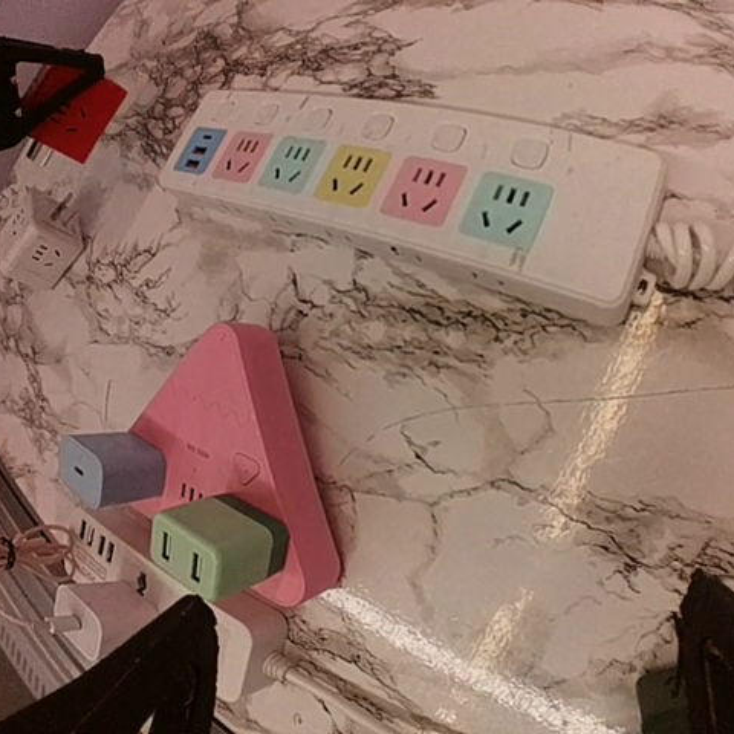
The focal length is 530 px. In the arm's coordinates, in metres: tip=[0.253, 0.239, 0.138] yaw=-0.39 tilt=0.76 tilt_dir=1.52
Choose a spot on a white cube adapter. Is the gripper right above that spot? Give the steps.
White cube adapter: pixel (35, 245)
Spot straight below the gripper: (531, 556)
Gap right in the image ≈ -0.355 m
Gap up in the image ≈ 0.203 m
Image right, in the arm's axes = (cos(yaw), sin(yaw)) = (cos(-0.39), sin(-0.39)) = (0.925, -0.380)
Image up, in the arm's axes = (-sin(yaw), cos(yaw)) = (0.380, 0.925)
Move = gap right × image right + gap up × image up = -0.355 × (0.925, -0.380) + 0.203 × (0.380, 0.925) = (-0.251, 0.323) m
Goal = tip + move = (0.253, 0.239) + (-0.251, 0.323) = (0.002, 0.562) m
Length of the move = √((-0.251)² + 0.323²) = 0.409 m
Lined up (within 0.02 m)? 0.409 ≥ 0.02, so no
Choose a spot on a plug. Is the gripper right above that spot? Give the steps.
Plug: pixel (78, 110)
Spot straight below the gripper: (531, 556)
Gap right in the image ≈ -0.266 m
Gap up in the image ≈ 0.266 m
Image right, in the arm's axes = (cos(yaw), sin(yaw)) = (cos(-0.39), sin(-0.39)) = (0.925, -0.380)
Image up, in the arm's axes = (-sin(yaw), cos(yaw)) = (0.380, 0.925)
Move = gap right × image right + gap up × image up = -0.266 × (0.925, -0.380) + 0.266 × (0.380, 0.925) = (-0.145, 0.347) m
Goal = tip + move = (0.253, 0.239) + (-0.145, 0.347) = (0.108, 0.586) m
Length of the move = √((-0.145)² + 0.347²) = 0.376 m
Lined up (within 0.02 m)? 0.376 ≥ 0.02, so no
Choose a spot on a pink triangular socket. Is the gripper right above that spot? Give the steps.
Pink triangular socket: pixel (227, 436)
Spot straight below the gripper: (531, 556)
Gap right in the image ≈ -0.130 m
Gap up in the image ≈ 0.054 m
Image right, in the arm's axes = (cos(yaw), sin(yaw)) = (cos(-0.39), sin(-0.39)) = (0.925, -0.380)
Image up, in the arm's axes = (-sin(yaw), cos(yaw)) = (0.380, 0.925)
Move = gap right × image right + gap up × image up = -0.130 × (0.925, -0.380) + 0.054 × (0.380, 0.925) = (-0.100, 0.099) m
Goal = tip + move = (0.253, 0.239) + (-0.100, 0.099) = (0.153, 0.338) m
Length of the move = √((-0.100)² + 0.099²) = 0.141 m
Lined up (within 0.02 m)? 0.141 ≥ 0.02, so no
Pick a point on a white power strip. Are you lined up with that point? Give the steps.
White power strip: pixel (418, 176)
Spot straight below the gripper: (531, 556)
Gap right in the image ≈ -0.040 m
Gap up in the image ≈ 0.173 m
Image right, in the arm's axes = (cos(yaw), sin(yaw)) = (cos(-0.39), sin(-0.39)) = (0.925, -0.380)
Image up, in the arm's axes = (-sin(yaw), cos(yaw)) = (0.380, 0.925)
Move = gap right × image right + gap up × image up = -0.040 × (0.925, -0.380) + 0.173 × (0.380, 0.925) = (0.029, 0.175) m
Goal = tip + move = (0.253, 0.239) + (0.029, 0.175) = (0.282, 0.414) m
Length of the move = √(0.029² + 0.175²) = 0.177 m
Lined up (within 0.02 m)? 0.177 ≥ 0.02, so no
